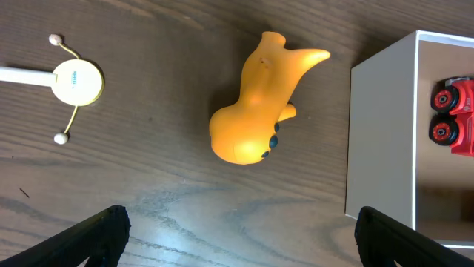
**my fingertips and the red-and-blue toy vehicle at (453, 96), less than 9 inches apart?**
No

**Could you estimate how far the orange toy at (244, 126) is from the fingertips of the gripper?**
5.3 inches

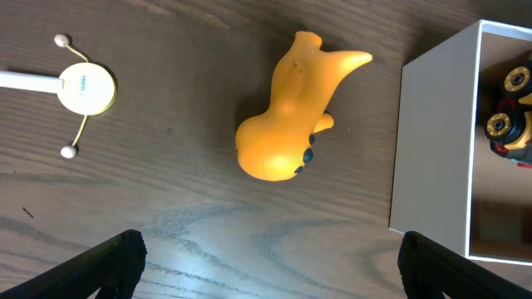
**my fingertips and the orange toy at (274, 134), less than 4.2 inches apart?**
No

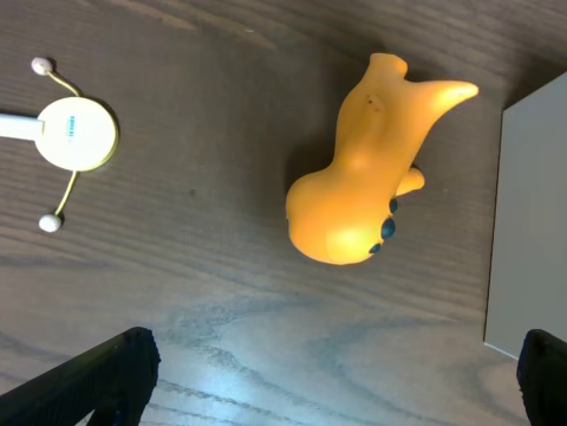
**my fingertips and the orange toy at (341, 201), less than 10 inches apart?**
Yes

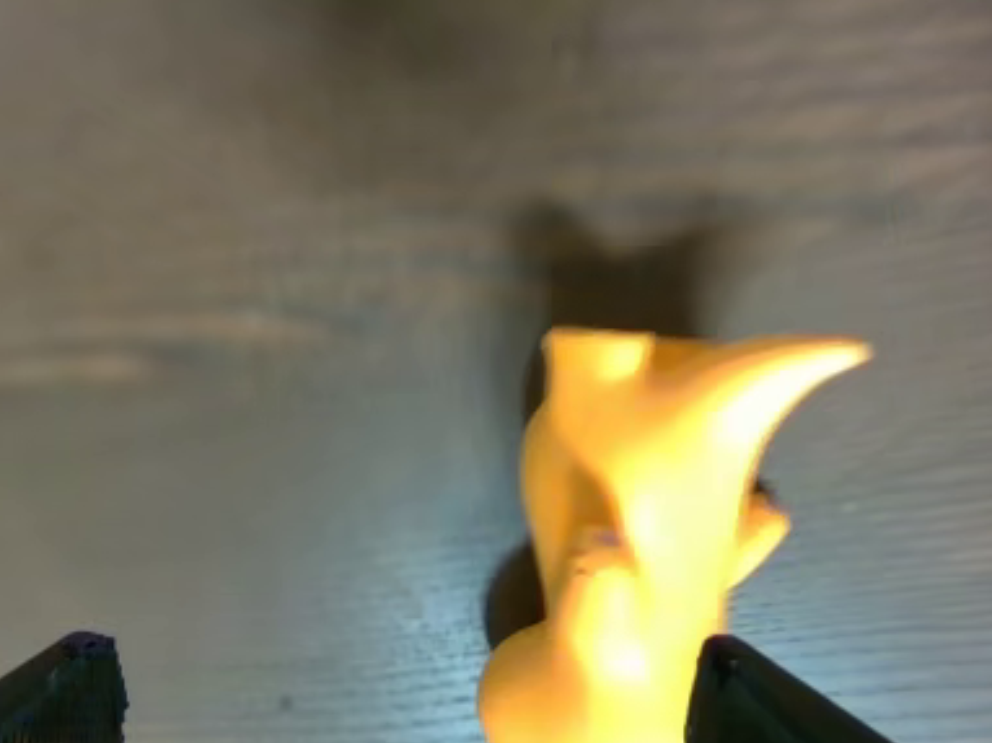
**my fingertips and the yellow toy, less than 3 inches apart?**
No

